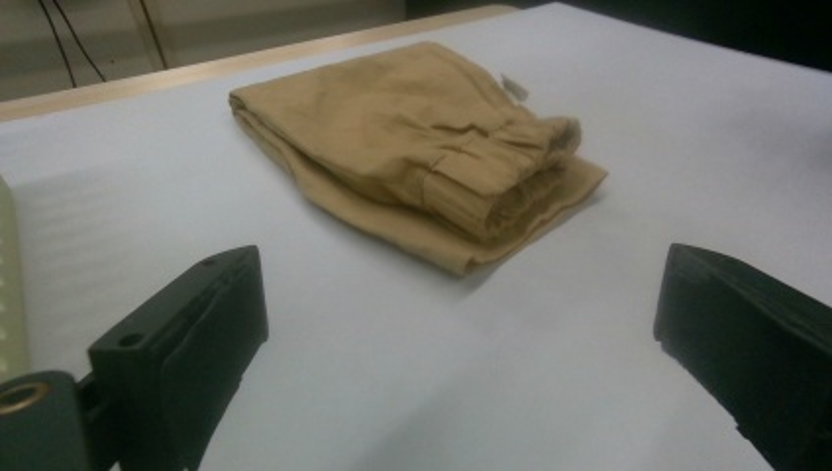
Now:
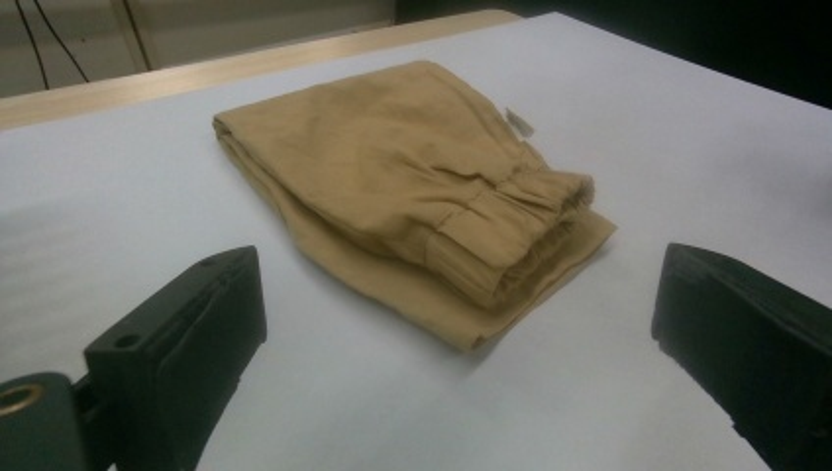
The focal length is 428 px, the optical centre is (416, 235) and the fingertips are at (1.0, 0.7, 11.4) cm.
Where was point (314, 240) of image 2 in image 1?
[320, 189]
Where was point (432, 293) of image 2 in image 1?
[429, 229]
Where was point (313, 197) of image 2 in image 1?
[319, 151]
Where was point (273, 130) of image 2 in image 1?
[284, 100]
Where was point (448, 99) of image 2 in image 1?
[447, 72]
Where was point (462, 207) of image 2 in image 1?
[455, 151]
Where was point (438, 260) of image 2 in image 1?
[434, 197]
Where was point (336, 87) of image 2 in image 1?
[343, 67]
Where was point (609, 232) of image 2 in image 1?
[600, 177]
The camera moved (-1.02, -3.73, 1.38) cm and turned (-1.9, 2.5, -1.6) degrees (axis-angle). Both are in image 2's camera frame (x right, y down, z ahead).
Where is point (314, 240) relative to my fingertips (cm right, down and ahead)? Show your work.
In image 1: (320, 189)
Lens distortion: small
Corrected for the turn = (320, 189) rotated by (1.9, -2.5, 1.6) degrees = (301, 171)
Shift in y = 171 - 240 = -69 px
Pixels from centre = 171 - 235 = -64 px
Depth = (focal length * move down - pixels from centre * move ahead) / shift = (428 * (-3.73) - (-64) * 1.38) / (-69) = (-1596.44 - (-88.32)) / (-69) = -1508.12 / (-69) = 21.9 cm
Right of the camera = (x - centre x) * depth / focal length = (314 - 416) * 21.9 / 428 = -5.2 cm
Down from the camera = (y - centre y) * depth / focal length = (240 - 235) * 21.9 / 428 = 0.3 cm
From the fingertips = (right, down, depth) - fingertips = (-5.2, 0.3, 21.9) - (1.0, 0.7, 11.4) = (-6.2, -0.4, 10.5) cm
Is that point where the fingertips would close? no
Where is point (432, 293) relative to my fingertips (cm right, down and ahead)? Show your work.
In image 1: (429, 229)
Lens distortion: small
Corrected for the turn = (429, 229) rotated by (1.9, -2.5, 1.6) degrees = (411, 215)
Shift in y = 215 - 293 = -78 px
Pixels from centre = 215 - 235 = -20 px
Depth = (focal length * move down - pixels from centre * move ahead) / shift = (428 * (-3.73) - (-20) * 1.38) / (-78) = (-1596.44 - (-27.6)) / (-78) = -1568.84 / (-78) = 20.1 cm
Right of the camera = (x - centre x) * depth / focal length = (432 - 416) * 20.1 / 428 = 0.8 cm
Down from the camera = (y - centre y) * depth / focal length = (293 - 235) * 20.1 / 428 = 2.7 cm
From the fingertips = (right, down, depth) - fingertips = (0.8, 2.7, 20.1) - (1.0, 0.7, 11.4) = (-0.2, 2.0, 8.7) cm
Is that point where the fingertips would close? no
